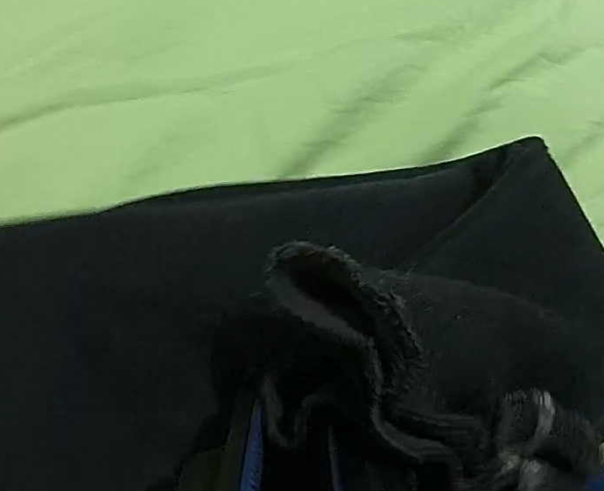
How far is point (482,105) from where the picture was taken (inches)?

about 9.3 inches

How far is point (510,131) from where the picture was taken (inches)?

about 9.5 inches

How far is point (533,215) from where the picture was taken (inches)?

about 7.6 inches

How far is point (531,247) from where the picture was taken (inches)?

about 7.5 inches

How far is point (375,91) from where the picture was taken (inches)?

about 8.2 inches

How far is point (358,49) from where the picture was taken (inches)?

about 8.3 inches

